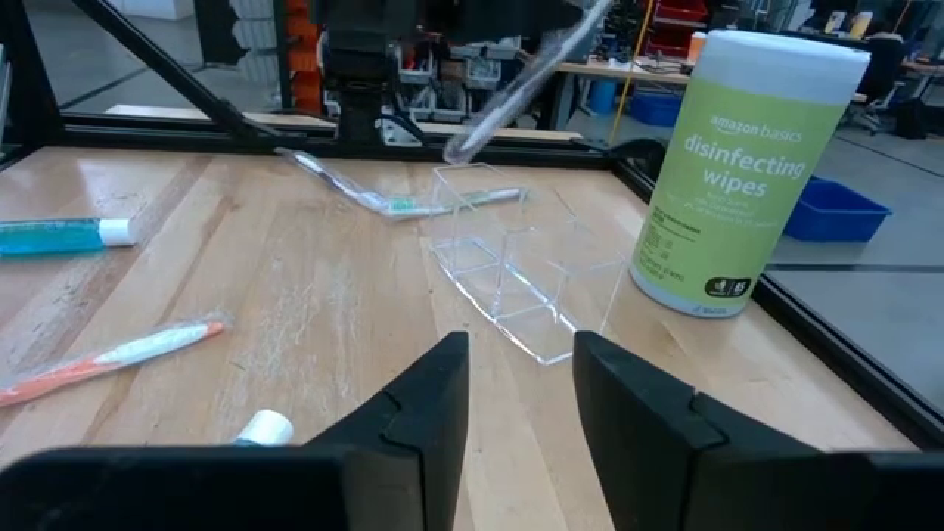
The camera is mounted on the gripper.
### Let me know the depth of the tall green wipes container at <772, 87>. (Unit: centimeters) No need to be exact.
Roughly 31 cm

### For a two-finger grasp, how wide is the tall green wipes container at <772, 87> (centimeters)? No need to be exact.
Roughly 10 cm

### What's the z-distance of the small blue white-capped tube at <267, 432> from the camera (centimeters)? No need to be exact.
Roughly 24 cm

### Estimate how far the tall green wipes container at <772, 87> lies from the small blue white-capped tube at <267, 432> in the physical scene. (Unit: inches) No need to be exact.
Roughly 14 in

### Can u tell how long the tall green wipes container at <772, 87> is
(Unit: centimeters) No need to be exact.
Roughly 21 cm

